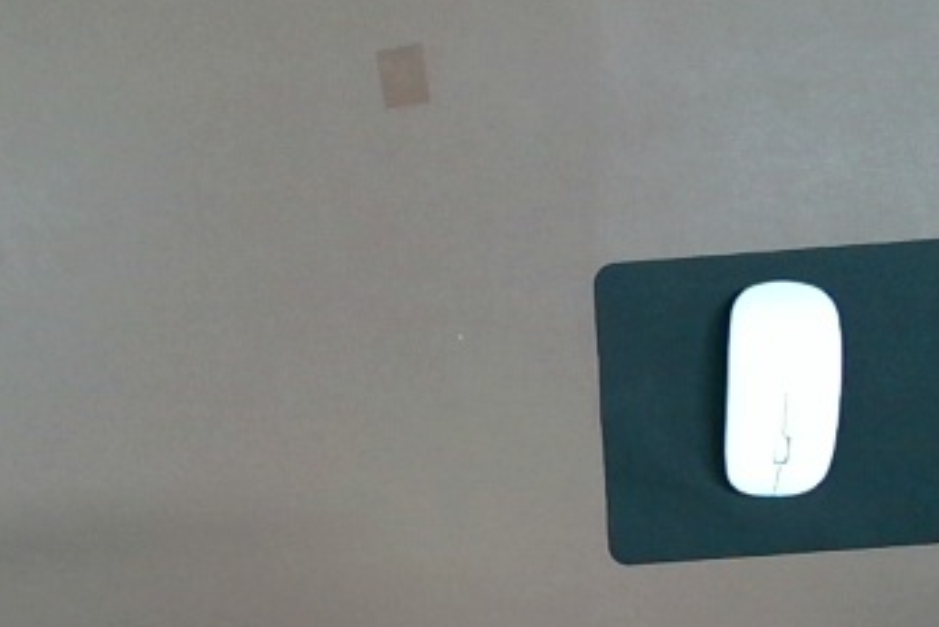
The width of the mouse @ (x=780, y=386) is 6.0 cm.
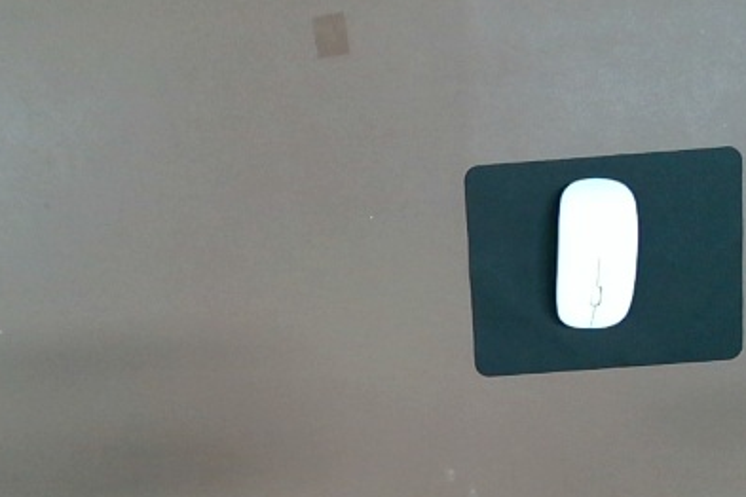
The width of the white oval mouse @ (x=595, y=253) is 6.0 cm.
